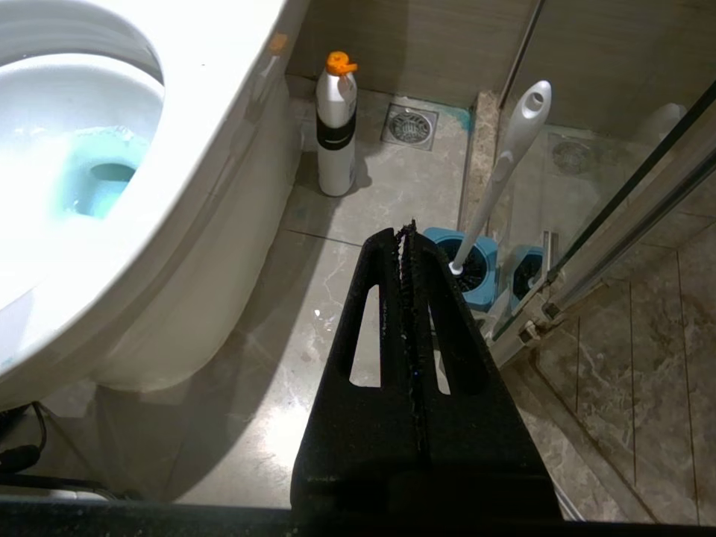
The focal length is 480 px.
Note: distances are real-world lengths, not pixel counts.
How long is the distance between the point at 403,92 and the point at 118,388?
72.7 cm

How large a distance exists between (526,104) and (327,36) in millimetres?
599

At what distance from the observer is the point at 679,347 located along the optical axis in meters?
0.742

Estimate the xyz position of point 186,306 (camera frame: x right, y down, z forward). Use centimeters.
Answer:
(-20.6, 4.6, 57.6)

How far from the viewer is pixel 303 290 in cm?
76.8

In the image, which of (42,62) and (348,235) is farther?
(348,235)

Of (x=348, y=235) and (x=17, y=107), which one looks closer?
(x=17, y=107)

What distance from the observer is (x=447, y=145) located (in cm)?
91.7

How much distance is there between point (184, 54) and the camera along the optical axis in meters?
0.428

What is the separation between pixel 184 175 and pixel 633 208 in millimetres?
319

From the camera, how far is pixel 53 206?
1.795ft

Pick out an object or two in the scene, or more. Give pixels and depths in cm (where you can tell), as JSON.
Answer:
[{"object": "orange cap", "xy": [338, 64], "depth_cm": 62.8}, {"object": "toilet brush", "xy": [506, 159]}, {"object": "floor drain", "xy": [411, 127], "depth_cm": 93.2}, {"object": "glass shower partition", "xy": [677, 157]}]

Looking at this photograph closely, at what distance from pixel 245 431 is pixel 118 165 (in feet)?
1.268

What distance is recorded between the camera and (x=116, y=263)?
33.5 cm

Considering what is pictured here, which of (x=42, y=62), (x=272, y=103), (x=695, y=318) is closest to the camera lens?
(x=42, y=62)

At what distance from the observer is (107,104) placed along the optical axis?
1.776 ft

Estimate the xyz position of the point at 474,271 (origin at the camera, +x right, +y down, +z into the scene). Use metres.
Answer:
(0.145, 0.004, 0.603)

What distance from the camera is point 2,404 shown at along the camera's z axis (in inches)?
13.29
